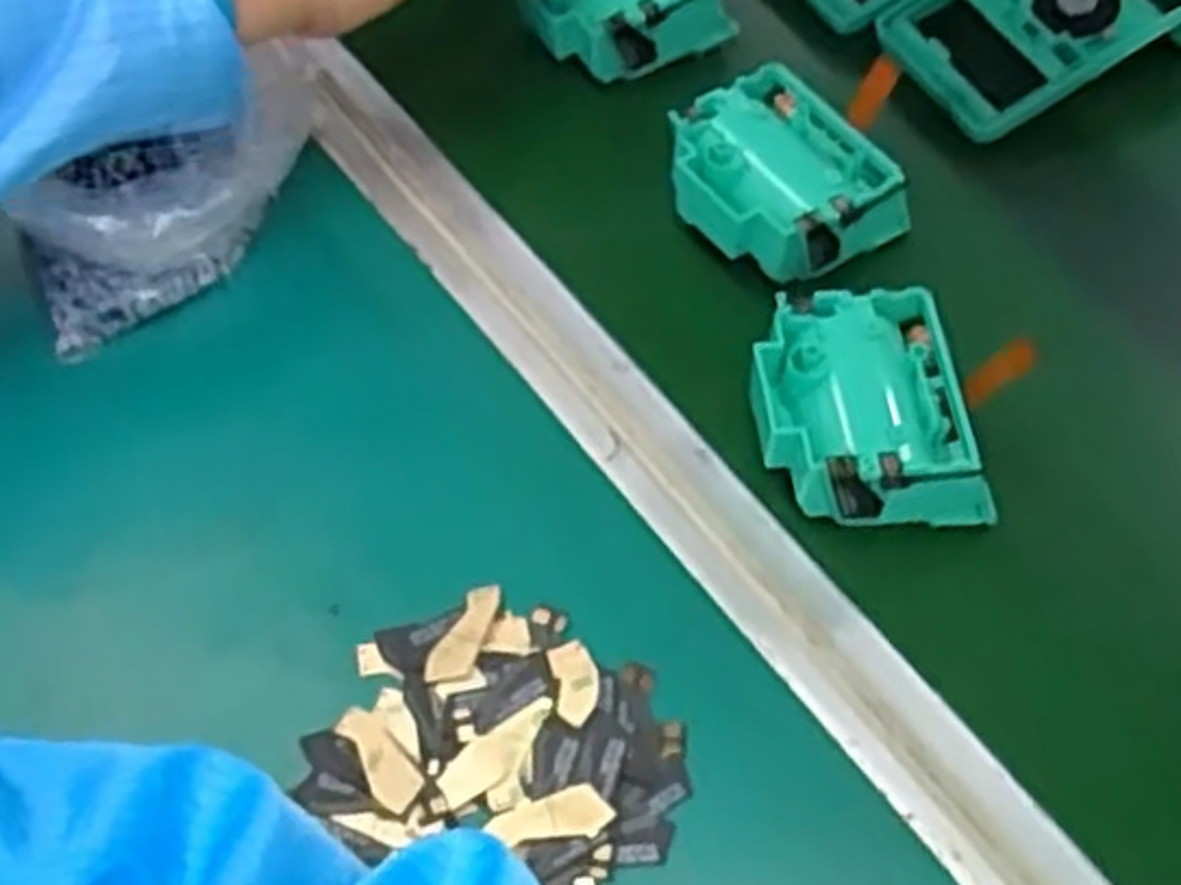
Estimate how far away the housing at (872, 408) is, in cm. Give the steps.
Endpoints: (751, 409), (969, 409)
Physical span ~ 7.4 cm
Span in pixels = 969 - 751 = 218 px
Focal length ~ 1360 px
Distance from the camera = focal length * physical span / span in pixels = 1360 * 7.4 / 218 = 46.2 cm
